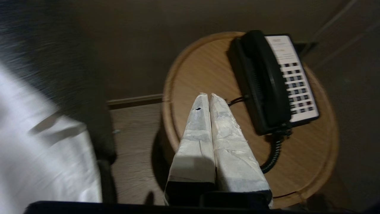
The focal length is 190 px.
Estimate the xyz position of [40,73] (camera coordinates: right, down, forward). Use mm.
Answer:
(-175, -42, 221)

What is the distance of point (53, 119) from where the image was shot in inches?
9.35

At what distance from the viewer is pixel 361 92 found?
0.926 m

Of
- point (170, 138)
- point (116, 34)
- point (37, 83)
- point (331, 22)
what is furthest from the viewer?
point (331, 22)

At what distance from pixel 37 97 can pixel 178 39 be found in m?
0.446

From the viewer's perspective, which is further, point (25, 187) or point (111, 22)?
point (111, 22)

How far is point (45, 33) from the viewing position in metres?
0.251

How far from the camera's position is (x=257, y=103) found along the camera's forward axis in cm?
39.3

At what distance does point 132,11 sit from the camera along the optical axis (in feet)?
1.509

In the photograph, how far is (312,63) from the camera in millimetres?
1058

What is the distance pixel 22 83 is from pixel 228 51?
0.390 m

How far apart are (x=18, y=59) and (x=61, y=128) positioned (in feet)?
0.297

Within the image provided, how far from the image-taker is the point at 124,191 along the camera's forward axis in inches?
34.56

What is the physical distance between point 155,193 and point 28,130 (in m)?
0.764

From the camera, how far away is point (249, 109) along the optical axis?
0.417 metres

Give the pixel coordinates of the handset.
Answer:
[267,81]

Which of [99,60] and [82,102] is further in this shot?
[99,60]

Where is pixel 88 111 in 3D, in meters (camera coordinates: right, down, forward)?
(-0.222, 0.001, 0.410)
